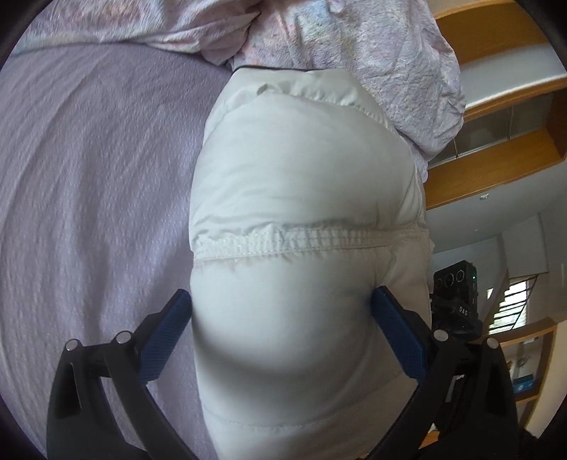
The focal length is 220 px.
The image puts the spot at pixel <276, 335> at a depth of 0.084 meters.
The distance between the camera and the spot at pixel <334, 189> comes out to 0.100 meters.
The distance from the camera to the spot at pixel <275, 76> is 0.116 meters.
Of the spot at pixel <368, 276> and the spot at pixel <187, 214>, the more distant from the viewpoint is the spot at pixel <187, 214>.
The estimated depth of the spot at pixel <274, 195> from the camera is 0.094 meters.
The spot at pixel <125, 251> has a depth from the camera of 0.113 meters.
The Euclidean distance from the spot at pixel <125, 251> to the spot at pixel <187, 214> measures 0.054 meters.
